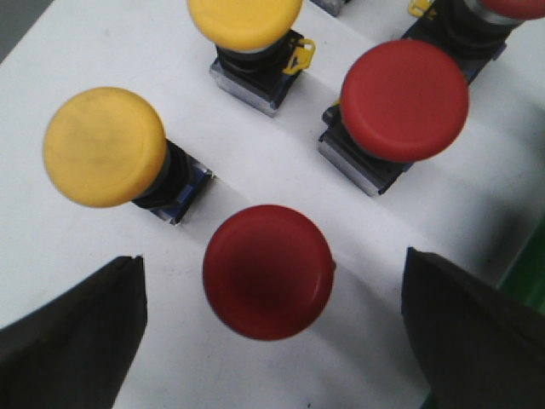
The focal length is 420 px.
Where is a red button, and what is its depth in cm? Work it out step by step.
Pixel: (268, 271)
Edge pixels: (220, 225), (315, 320)
Apparent size = sqrt((315 - 220)^2 + (320 - 225)^2) = 134 px
Real size: about 3.8 cm
Depth = focal length * real size / apparent size = 420 * 3.8 / 134 = 11.9 cm
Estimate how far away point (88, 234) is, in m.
0.200
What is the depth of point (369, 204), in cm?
19.6
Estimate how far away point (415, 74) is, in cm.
12.6
